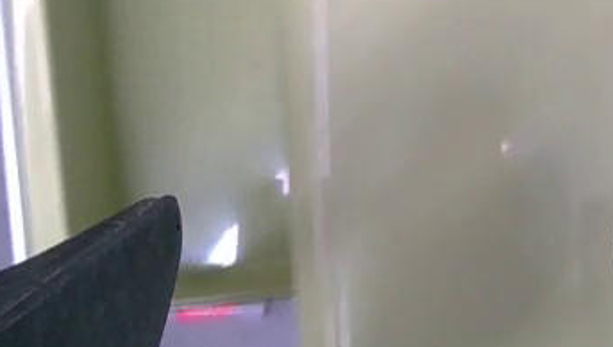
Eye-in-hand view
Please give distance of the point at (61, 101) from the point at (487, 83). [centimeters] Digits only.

12.9

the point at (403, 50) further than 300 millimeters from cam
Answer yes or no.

No.

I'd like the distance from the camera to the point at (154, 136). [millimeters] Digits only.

289

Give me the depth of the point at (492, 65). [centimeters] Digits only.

17.8

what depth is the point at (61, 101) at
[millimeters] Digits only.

239

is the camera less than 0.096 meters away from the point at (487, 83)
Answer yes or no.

No.

